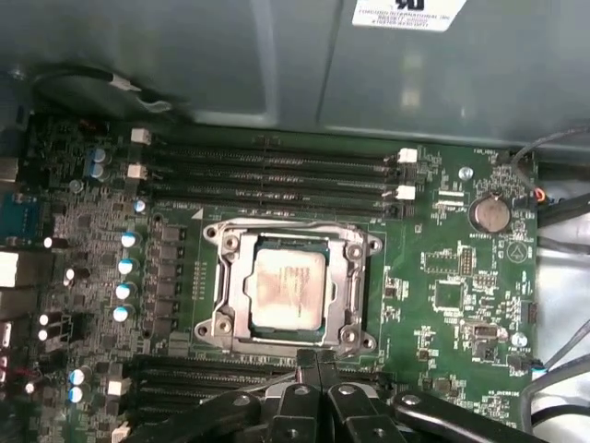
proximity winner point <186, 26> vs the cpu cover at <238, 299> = point <186, 26>
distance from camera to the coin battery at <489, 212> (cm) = 21
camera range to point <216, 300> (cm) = 20
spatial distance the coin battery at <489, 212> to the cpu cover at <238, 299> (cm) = 15
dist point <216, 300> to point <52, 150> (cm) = 13
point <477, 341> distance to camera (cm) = 21
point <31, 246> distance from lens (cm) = 21
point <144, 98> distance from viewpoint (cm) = 19
